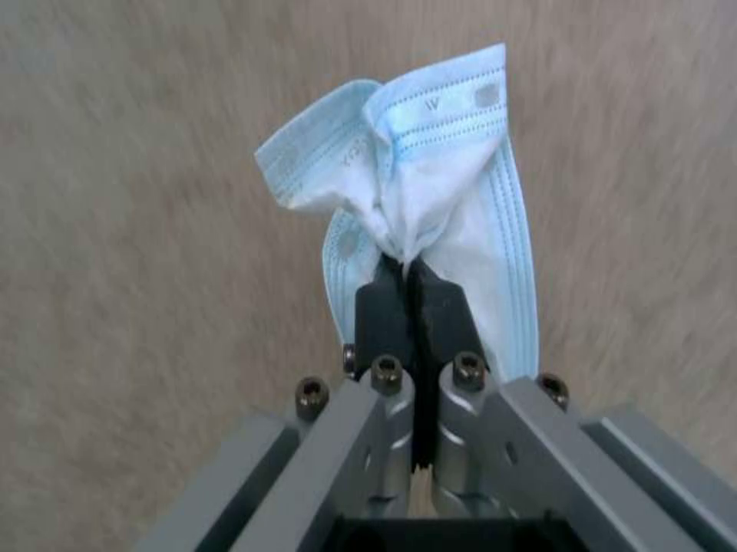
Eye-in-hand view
Range to the surface at x=520, y=323? Tell me briefly.
Answer:
14.7 centimeters.
How do the surface at x=384, y=126 and the surface at x=598, y=98 compare, which is closer to the camera? Tell me briefly.
Answer:
Closer: the surface at x=384, y=126
Quick one: depth of the surface at x=660, y=215? Tell me briefly.
Answer:
I'd say 24.1 centimeters.
which is deeper the surface at x=600, y=47 or the surface at x=718, y=444
Tell me briefly.
Answer:
I think the surface at x=600, y=47.
Range to the surface at x=674, y=234? Tell me briefly.
Answer:
About 23.9 centimeters from the camera.
